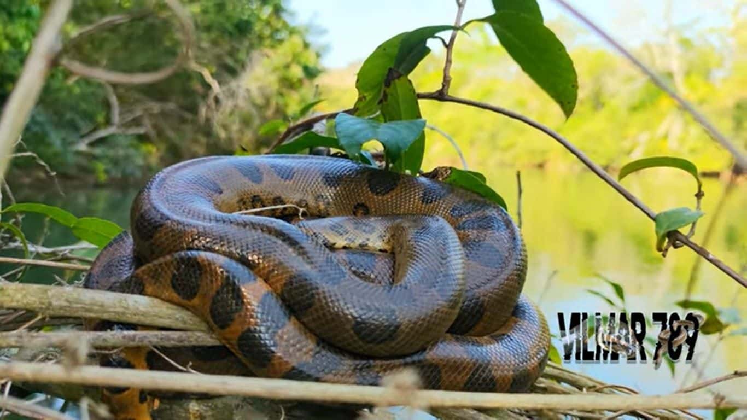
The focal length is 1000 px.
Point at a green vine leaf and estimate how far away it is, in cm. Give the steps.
Location: (536, 51)
Opposite edges: (497, 0), (575, 108)
Size in pixels = √((575 - 497)² + (108 - 0)²) = 133 px
Actual size ≈ 16.0 cm
Depth = focal length · actual size / size in pixels = 1000 · 16.0 / 133 = 120.3 cm
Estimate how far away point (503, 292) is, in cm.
112.3
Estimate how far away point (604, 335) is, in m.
1.472
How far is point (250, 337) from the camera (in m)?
0.949
